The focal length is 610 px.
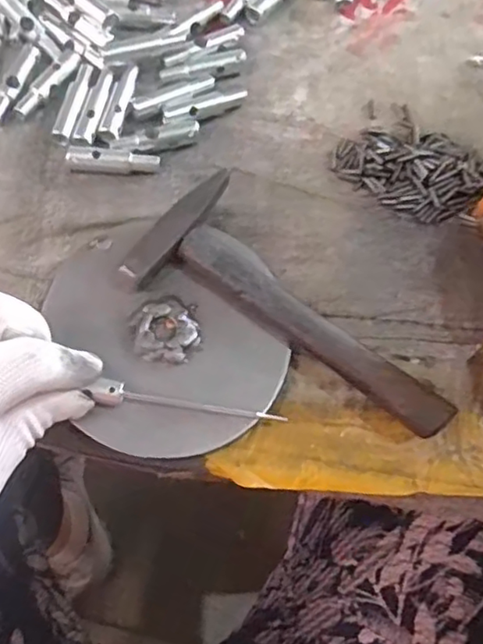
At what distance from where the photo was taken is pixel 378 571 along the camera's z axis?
0.39 metres

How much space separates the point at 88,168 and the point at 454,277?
0.21 meters

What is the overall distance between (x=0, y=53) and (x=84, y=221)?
0.12m

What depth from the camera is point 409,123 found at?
390 mm

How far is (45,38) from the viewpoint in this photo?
37.3 centimetres

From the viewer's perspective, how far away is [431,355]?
1.094ft

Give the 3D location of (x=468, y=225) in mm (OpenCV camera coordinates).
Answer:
(126, -51, 367)

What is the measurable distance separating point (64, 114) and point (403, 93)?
0.20 m

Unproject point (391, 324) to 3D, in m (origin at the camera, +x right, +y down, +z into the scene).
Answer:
(0.079, 0.004, 0.339)

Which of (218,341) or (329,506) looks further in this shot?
(329,506)

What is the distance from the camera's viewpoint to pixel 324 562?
1.370 ft

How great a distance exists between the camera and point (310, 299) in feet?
1.12

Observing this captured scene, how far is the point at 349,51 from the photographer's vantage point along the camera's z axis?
0.41 metres

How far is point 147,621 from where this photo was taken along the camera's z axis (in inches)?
30.55

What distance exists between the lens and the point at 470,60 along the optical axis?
0.41 metres

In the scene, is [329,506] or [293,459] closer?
[293,459]

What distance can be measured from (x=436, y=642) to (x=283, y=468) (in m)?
0.18

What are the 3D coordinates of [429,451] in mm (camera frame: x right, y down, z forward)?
(94, 67, 312)

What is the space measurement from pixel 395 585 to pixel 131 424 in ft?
0.70

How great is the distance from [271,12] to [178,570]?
673 mm
